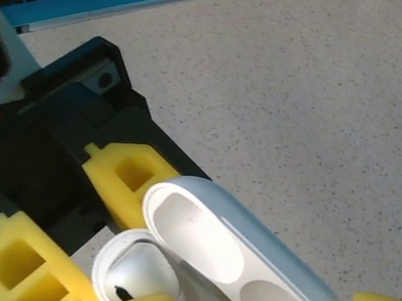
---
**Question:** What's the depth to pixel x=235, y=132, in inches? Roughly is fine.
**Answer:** ~20 in

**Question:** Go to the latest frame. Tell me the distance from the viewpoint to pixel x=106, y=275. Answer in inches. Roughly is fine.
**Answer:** ~4 in

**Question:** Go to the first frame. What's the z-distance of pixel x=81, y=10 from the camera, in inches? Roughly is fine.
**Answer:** ~25 in

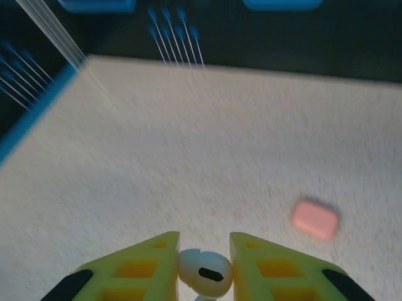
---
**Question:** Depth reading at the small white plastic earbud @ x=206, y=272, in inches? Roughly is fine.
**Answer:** ~3 in

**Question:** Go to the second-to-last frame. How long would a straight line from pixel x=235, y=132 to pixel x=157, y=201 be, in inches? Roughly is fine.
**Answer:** ~17 in

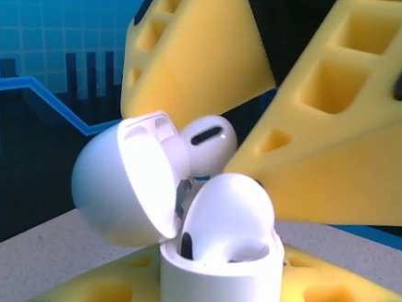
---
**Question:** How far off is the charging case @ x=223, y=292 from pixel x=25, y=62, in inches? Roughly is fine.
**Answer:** ~24 in

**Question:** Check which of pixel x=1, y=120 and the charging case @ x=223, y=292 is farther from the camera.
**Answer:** Pixel x=1, y=120

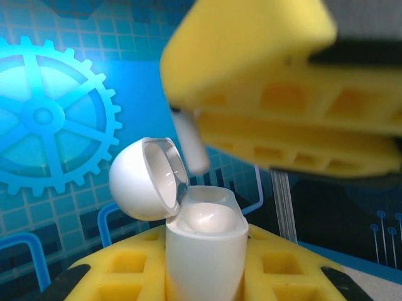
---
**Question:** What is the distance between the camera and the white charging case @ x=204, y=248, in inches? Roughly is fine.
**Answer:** ~2 in

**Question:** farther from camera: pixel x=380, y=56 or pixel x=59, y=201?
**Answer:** Pixel x=59, y=201

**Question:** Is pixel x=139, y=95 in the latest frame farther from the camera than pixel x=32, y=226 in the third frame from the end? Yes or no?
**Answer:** Yes

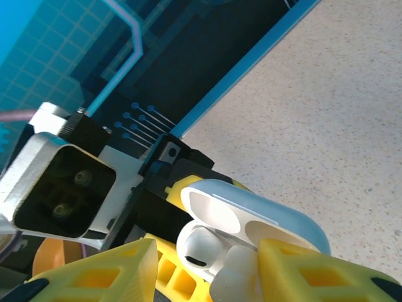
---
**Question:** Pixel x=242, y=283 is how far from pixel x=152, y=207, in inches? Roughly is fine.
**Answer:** ~4 in

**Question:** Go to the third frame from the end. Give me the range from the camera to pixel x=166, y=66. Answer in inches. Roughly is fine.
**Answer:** ~4 in

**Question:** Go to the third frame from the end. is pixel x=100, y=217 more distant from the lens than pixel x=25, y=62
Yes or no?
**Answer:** No

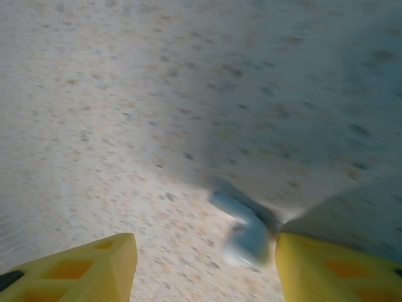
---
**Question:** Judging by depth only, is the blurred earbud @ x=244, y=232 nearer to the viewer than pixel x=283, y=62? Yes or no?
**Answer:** No

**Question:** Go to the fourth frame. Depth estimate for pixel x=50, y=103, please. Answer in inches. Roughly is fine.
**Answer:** ~18 in

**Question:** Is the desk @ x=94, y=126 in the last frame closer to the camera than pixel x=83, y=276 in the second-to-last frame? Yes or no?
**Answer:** No

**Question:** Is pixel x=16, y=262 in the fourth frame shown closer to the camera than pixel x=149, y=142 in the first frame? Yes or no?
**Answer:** No

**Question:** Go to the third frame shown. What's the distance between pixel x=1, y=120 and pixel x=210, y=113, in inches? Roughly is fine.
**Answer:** ~21 in

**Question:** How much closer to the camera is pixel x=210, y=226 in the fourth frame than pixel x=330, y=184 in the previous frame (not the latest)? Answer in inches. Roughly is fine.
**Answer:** 14 in

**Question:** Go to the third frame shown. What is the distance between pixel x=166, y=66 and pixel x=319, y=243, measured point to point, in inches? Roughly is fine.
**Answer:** ~24 in

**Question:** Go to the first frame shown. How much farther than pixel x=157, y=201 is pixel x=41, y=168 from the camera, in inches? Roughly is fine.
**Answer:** ~2 in

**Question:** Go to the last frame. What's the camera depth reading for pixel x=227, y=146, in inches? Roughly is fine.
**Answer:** ~4 in

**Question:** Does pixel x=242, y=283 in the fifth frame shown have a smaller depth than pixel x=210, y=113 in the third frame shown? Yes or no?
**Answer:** Yes

